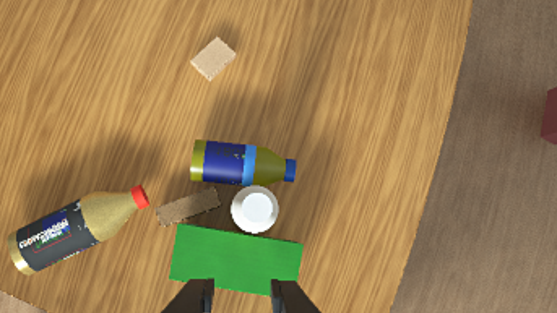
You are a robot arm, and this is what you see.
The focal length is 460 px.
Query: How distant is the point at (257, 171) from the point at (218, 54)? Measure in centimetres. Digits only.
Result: 17.7
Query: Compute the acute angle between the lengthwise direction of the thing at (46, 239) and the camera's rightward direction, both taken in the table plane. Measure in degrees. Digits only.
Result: 25
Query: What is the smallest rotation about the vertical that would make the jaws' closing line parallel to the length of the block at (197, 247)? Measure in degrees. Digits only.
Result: 9
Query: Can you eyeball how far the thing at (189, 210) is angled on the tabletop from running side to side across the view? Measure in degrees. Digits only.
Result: 20
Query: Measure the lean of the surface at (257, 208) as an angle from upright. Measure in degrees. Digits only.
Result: 90
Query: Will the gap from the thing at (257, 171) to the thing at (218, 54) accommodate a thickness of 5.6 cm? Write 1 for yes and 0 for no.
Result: 1
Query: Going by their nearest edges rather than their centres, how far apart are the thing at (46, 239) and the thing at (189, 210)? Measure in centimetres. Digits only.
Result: 0.7
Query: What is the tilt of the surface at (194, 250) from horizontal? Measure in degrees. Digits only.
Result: 0
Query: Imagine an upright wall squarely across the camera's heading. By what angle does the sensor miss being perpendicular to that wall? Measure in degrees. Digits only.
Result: 9
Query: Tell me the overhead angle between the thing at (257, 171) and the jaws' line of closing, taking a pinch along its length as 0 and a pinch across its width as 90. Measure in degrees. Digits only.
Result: 5
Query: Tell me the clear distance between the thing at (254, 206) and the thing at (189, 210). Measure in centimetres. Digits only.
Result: 1.4
